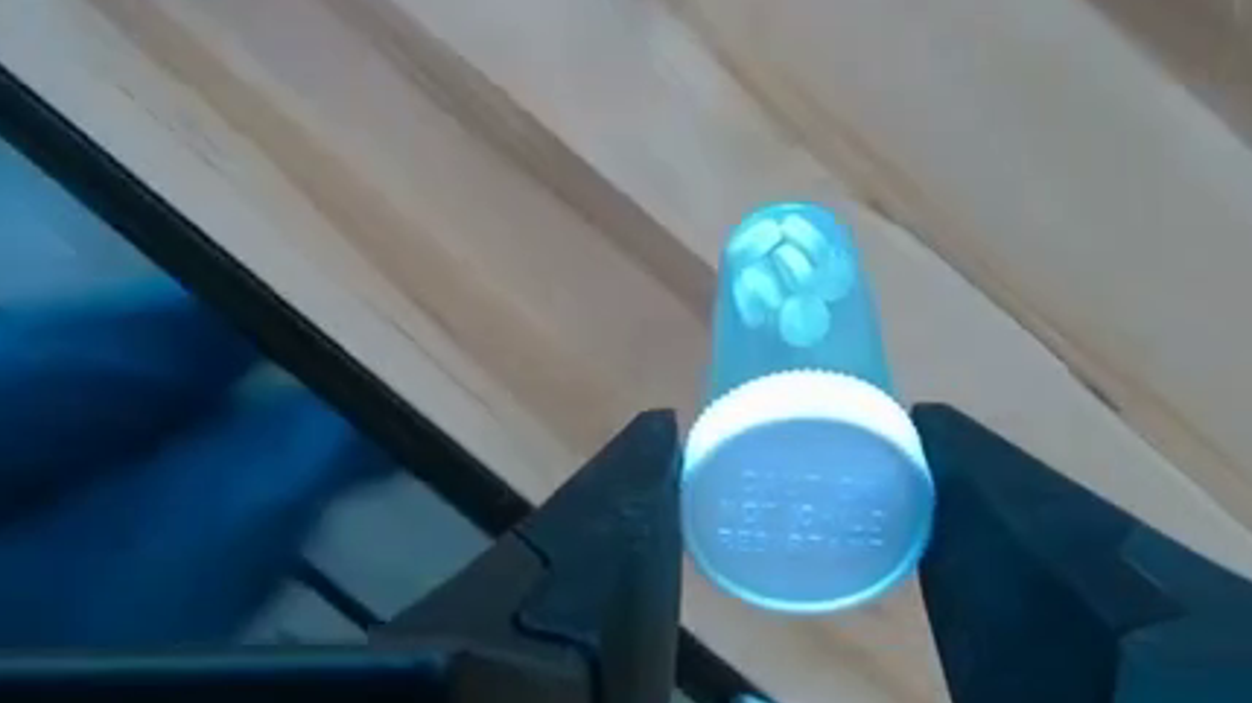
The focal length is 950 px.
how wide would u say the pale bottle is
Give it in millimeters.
~20 mm.
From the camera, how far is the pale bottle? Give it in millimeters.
~91 mm.
